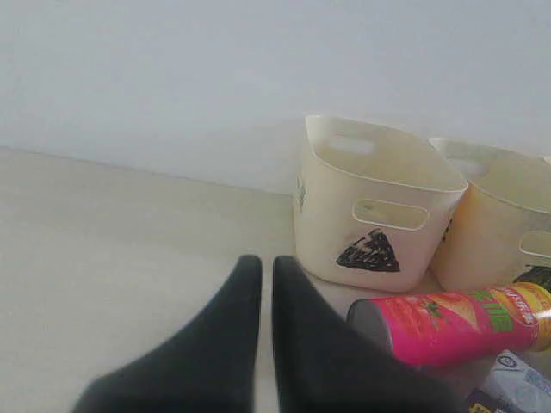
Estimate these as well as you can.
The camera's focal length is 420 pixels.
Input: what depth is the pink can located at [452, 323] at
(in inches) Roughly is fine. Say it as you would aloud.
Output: Fifteen inches.
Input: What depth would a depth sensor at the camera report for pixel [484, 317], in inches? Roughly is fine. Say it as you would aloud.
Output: Fifteen inches.
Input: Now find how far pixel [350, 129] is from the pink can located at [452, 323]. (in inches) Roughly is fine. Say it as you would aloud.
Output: Fourteen inches.
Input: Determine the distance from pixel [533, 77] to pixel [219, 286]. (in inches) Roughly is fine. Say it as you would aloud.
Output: Twenty-one inches.
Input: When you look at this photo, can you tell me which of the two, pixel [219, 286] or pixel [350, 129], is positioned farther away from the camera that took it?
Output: Pixel [350, 129].
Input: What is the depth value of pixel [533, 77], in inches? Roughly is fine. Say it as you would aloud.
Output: Twenty-four inches.
